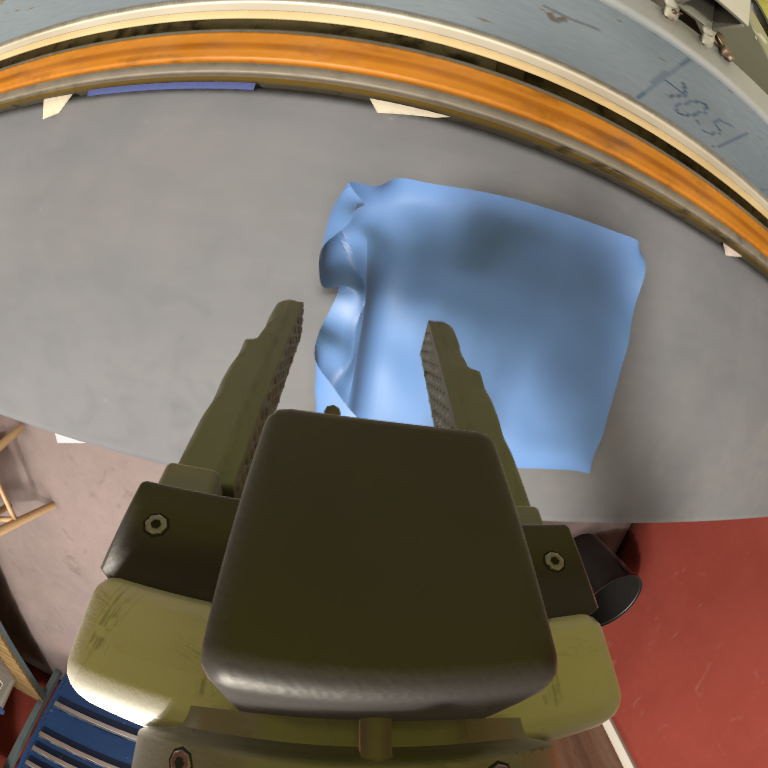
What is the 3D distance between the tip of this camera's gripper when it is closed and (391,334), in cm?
4.7

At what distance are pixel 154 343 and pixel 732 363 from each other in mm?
420

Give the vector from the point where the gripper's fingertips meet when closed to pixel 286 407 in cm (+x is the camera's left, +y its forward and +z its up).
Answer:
(4.7, 5.3, -3.7)

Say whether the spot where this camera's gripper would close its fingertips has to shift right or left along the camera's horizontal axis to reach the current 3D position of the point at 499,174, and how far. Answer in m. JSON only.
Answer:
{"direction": "right", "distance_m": 0.072}

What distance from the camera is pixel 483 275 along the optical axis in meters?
0.206

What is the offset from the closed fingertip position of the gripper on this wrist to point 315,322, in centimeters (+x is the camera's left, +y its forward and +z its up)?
(2.8, 4.1, 0.9)

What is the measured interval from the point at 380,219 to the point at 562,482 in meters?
0.205

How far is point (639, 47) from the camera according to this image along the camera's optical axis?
0.086 meters

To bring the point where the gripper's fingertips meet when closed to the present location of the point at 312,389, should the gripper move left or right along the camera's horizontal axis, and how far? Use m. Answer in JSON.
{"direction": "left", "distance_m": 0.031}

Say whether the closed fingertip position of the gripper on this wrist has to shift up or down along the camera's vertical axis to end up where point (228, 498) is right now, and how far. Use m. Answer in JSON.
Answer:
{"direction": "down", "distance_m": 0.043}

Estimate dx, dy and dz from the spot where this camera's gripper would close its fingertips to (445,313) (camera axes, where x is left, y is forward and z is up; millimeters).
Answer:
(-42, 45, 15)

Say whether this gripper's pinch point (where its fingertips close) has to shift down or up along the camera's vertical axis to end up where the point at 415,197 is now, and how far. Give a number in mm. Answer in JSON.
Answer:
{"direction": "up", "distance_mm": 73}

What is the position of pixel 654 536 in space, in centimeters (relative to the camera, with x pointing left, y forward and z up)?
(-94.7, 109.2, -53.4)

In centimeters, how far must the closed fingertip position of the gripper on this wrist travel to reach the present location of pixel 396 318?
4.7

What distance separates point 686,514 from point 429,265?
31.9cm

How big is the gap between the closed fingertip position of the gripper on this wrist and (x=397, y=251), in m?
0.056

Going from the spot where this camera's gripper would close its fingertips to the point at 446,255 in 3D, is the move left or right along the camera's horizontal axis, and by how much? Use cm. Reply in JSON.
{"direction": "right", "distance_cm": 4.2}

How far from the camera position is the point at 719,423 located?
0.250 metres

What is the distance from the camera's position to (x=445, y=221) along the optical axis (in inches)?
7.76

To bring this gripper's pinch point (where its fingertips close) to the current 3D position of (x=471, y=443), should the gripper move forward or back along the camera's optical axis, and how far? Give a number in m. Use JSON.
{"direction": "back", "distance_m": 0.116}
